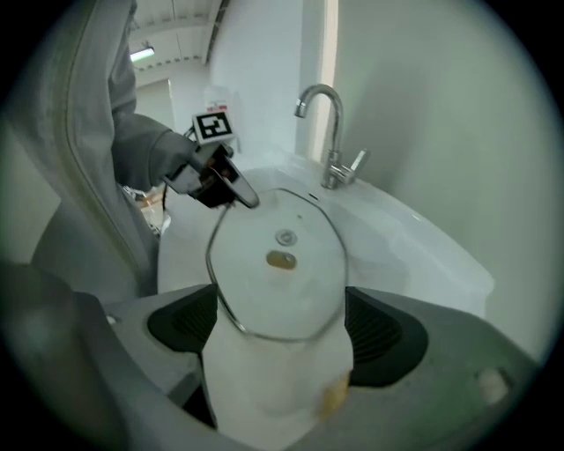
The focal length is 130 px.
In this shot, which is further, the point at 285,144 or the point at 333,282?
the point at 285,144

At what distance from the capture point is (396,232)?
9.83 inches

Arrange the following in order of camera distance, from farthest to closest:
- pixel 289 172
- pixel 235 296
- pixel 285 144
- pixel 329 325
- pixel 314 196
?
pixel 285 144 → pixel 289 172 → pixel 314 196 → pixel 235 296 → pixel 329 325

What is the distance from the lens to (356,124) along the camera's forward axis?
39.4 cm

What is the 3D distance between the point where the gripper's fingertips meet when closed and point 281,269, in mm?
242

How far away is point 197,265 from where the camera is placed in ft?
1.074

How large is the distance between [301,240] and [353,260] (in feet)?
0.540

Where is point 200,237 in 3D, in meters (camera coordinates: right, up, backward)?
(-0.258, -0.049, -0.396)

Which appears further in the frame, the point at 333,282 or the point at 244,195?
the point at 333,282

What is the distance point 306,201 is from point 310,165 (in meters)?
0.166

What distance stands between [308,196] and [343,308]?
1.034 feet

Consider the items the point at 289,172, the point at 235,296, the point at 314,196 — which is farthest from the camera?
the point at 289,172

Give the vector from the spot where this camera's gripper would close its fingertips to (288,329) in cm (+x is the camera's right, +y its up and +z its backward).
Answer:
(2.5, -15.7, -11.4)

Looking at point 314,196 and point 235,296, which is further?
point 314,196

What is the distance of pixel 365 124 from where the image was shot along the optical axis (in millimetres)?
366

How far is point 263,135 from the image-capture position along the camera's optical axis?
0.745 m

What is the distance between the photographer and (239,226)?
0.452 m

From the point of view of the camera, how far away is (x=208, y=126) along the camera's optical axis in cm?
17.6

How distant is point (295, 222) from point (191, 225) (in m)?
0.372

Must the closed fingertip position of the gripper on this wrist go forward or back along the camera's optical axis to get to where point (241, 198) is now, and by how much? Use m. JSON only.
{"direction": "forward", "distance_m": 0.121}

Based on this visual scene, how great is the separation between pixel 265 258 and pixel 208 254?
0.556ft

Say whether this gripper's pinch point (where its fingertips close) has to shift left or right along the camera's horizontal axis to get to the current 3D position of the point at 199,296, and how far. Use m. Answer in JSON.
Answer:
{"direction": "left", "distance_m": 0.036}

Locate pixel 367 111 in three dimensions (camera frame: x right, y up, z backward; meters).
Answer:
(0.309, 0.392, -0.337)

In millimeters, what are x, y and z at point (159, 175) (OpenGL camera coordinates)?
(-185, 72, -159)

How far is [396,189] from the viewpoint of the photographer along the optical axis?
36.0cm

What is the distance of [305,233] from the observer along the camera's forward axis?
1.405 ft

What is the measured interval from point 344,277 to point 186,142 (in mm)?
426
